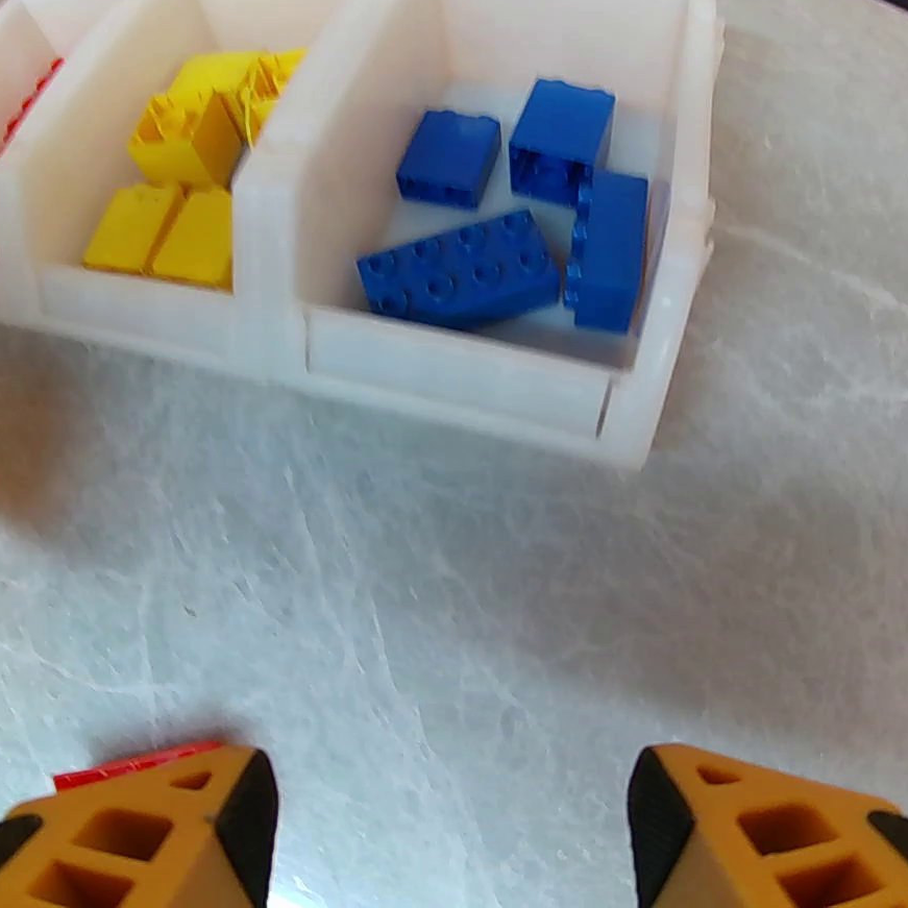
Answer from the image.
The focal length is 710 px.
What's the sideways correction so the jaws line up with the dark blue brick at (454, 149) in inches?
Right: 0.2 in.

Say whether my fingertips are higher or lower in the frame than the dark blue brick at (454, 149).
Lower.

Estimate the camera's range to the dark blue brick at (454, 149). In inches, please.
10.2 in.

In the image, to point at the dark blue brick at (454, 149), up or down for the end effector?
Up.

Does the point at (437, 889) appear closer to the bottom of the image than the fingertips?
Yes.

